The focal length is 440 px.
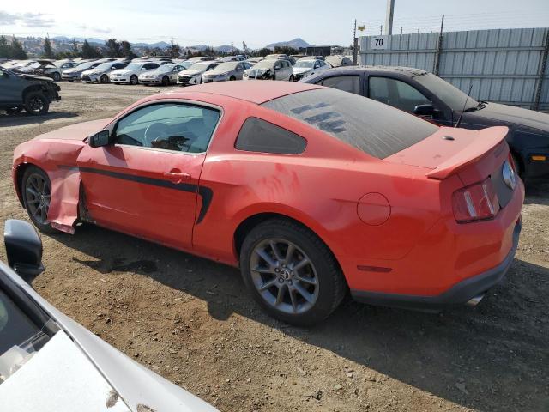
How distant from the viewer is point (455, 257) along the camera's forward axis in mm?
2357

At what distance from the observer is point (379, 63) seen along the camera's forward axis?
11.7 meters

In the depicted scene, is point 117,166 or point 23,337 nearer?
point 23,337

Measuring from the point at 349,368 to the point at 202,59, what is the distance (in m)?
36.0

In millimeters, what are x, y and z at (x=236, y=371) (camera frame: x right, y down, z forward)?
(-230, 995, 2627)

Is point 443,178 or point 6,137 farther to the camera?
point 6,137

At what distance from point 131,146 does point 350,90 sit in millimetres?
3571

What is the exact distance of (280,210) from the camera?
275 cm

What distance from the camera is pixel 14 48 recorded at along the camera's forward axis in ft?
205

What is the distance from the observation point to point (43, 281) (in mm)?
3686

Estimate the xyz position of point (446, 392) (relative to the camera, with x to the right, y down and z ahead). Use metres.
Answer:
(0.95, 1.03, 2.41)

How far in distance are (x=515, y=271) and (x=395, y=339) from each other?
146 cm

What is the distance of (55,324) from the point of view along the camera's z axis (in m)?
1.70

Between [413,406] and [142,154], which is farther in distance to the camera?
[142,154]

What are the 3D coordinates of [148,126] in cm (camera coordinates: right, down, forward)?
(-106, -67, 367)

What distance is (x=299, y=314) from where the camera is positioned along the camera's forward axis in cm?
292

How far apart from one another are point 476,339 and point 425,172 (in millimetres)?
1207

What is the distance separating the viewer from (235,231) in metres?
3.07

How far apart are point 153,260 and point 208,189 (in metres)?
1.28

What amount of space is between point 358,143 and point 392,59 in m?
9.67

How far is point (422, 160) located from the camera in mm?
2617

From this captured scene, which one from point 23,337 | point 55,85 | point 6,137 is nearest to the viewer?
point 23,337

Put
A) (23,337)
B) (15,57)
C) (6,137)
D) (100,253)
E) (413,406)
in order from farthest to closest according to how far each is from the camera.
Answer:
(15,57) → (6,137) → (100,253) → (413,406) → (23,337)
